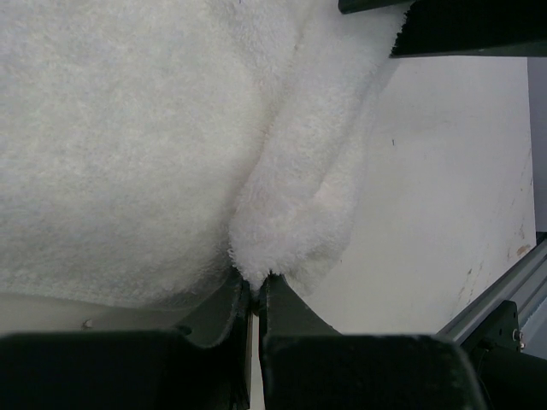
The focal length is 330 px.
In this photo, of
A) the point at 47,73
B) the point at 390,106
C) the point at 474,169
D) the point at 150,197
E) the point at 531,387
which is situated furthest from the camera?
the point at 474,169

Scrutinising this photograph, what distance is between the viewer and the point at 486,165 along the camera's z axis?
0.336 m

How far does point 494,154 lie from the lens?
349mm

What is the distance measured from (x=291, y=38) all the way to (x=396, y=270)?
16.8 centimetres

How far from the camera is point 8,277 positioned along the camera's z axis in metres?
0.105

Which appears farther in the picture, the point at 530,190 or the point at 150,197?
the point at 530,190

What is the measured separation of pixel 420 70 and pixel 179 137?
0.207 m

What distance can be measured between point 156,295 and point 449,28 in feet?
0.527

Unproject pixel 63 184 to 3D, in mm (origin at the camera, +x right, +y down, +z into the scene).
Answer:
(-74, -8, 113)

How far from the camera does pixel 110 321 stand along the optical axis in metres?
0.124

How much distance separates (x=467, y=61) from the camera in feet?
1.007

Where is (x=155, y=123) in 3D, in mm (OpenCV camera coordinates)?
(-48, -33, 130)

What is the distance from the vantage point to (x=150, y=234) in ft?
0.435

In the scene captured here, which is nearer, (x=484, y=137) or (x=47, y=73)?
(x=47, y=73)

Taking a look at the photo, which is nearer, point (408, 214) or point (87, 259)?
point (87, 259)

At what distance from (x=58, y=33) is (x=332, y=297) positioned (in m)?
0.176

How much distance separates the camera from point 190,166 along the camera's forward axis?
14.2cm

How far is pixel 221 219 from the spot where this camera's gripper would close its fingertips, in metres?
0.027

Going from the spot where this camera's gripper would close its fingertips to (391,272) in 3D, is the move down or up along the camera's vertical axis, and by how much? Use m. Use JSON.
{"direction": "down", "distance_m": 0.021}

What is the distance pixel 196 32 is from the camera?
139 mm

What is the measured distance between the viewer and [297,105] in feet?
0.520

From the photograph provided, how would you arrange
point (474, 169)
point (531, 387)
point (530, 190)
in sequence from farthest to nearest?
point (530, 190) → point (474, 169) → point (531, 387)

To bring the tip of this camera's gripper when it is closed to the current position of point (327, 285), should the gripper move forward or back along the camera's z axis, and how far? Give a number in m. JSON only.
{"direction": "forward", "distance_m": 0.047}

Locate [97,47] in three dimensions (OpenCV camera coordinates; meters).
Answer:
(-0.063, -0.056, 0.115)

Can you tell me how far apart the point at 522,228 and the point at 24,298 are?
486 millimetres

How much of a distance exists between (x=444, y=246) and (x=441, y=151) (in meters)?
0.080

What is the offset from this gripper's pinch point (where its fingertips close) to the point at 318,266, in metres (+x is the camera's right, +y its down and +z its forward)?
(0.027, 0.004, 0.015)
